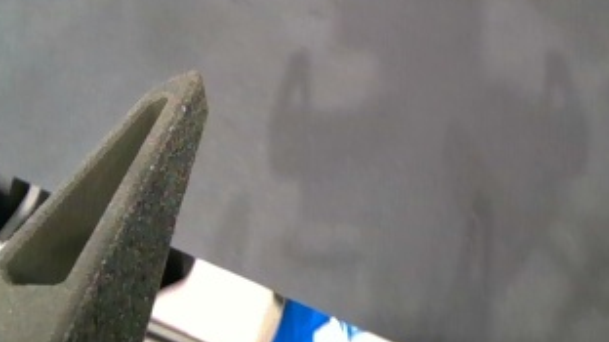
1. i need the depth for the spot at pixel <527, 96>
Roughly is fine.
~248mm
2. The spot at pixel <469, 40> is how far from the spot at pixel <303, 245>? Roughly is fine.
~114mm
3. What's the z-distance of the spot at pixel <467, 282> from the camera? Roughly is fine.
~277mm
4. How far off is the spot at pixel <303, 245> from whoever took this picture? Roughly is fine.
~284mm
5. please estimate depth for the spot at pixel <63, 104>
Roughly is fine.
~282mm
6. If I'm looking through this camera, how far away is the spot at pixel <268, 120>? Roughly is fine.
~269mm
